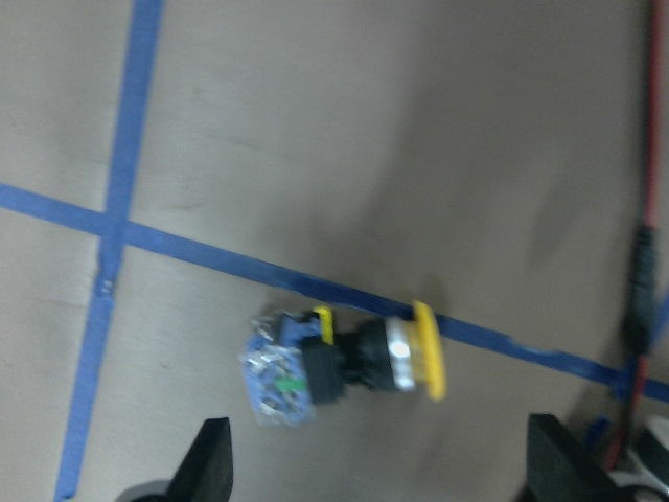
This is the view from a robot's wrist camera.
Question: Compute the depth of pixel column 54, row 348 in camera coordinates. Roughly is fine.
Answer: ~20 centimetres.

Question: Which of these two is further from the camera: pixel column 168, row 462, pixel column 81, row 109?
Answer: Pixel column 168, row 462.

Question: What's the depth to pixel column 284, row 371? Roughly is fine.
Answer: ~20 centimetres.

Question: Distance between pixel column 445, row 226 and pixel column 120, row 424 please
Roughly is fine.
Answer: ~16 centimetres.

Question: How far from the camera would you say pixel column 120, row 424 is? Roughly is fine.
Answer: ~21 centimetres.

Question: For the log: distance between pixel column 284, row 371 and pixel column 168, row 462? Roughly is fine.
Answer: ~7 centimetres.

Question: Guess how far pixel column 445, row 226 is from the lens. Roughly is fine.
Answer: ~19 centimetres.

